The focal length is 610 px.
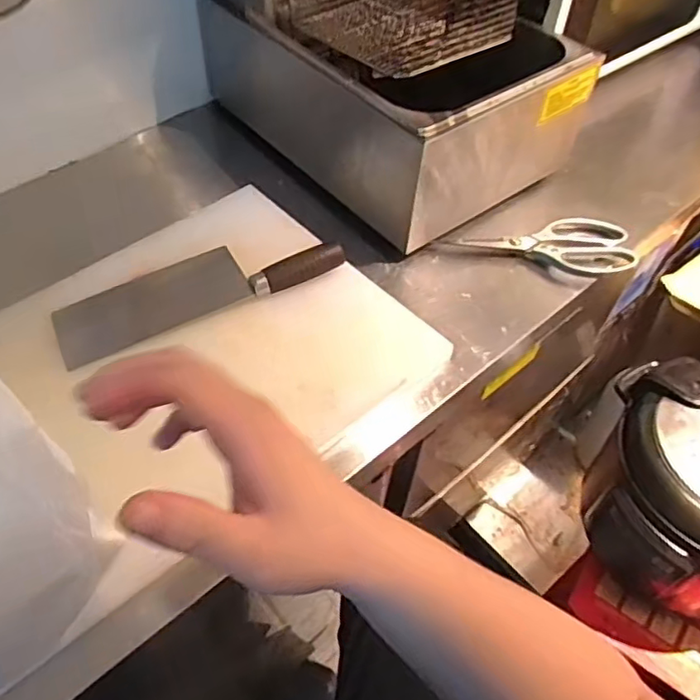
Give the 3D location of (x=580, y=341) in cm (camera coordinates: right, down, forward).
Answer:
(39.7, -1.5, 111.0)

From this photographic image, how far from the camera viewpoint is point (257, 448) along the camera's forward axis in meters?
0.27

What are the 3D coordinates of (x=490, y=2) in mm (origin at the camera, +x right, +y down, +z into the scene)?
(141, -356, 649)

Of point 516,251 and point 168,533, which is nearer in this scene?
point 168,533

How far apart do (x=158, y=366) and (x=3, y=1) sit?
54.6cm

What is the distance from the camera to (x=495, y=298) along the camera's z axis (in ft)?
2.27

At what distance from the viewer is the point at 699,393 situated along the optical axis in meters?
0.76

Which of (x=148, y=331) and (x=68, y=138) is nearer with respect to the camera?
(x=148, y=331)

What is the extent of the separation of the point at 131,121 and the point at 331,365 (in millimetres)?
503

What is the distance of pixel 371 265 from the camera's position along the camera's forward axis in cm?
70.8

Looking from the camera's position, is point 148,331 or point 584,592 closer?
point 148,331

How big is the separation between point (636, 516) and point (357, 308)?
16.43 inches

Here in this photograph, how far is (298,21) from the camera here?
733mm

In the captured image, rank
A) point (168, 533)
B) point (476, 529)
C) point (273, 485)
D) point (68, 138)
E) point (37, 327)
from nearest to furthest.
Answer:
1. point (168, 533)
2. point (273, 485)
3. point (37, 327)
4. point (68, 138)
5. point (476, 529)

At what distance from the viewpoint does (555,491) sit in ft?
4.01

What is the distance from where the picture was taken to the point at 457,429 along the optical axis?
125.0 cm

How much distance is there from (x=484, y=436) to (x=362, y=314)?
2.332 ft

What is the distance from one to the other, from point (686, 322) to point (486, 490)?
0.48 meters

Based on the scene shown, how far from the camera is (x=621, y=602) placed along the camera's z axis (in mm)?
859

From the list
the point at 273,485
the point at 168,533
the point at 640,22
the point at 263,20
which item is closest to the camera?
the point at 168,533

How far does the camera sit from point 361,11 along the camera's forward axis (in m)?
0.68

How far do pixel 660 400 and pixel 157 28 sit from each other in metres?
0.80

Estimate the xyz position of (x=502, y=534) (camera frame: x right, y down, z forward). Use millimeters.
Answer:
(276, 339, 1152)
